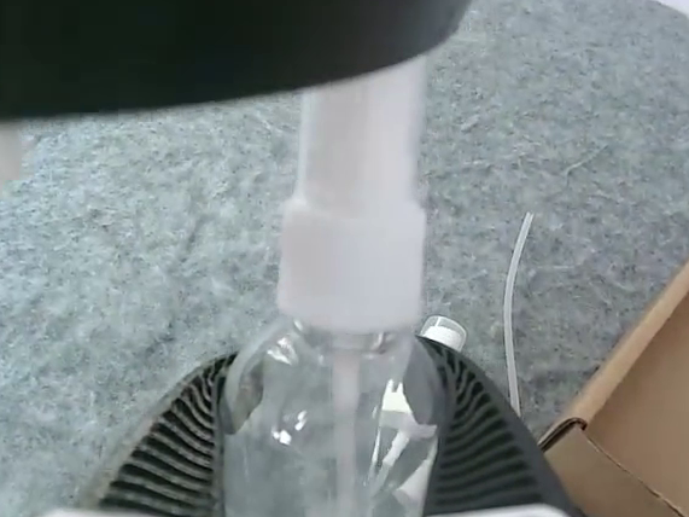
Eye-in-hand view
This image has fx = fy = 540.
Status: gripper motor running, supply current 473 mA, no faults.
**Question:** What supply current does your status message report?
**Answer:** 473 mA

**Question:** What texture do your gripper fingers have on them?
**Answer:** They have rows of raised ridges.

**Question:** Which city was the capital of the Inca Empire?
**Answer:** Cusco was the capital of the Inca Empire.

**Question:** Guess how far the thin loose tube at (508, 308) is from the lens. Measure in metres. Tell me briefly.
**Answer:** 0.252 meters.

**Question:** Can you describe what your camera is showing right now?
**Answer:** A clear bottle with a white top is between two dark gripper fingers, above a grey felt-like surface. A thin tube and a small white-capped item lie behind it, and part of a cardboard box is on the right. A dark, blurry object covers the top of the view.

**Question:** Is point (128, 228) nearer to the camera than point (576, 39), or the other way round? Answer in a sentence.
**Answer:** Point (128, 228) is the nearer one.

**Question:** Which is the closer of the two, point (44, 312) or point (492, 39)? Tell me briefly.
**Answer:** Going with point (44, 312).

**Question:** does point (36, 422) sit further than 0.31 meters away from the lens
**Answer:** No

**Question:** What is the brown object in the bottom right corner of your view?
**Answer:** It is part of an open cardboard box.

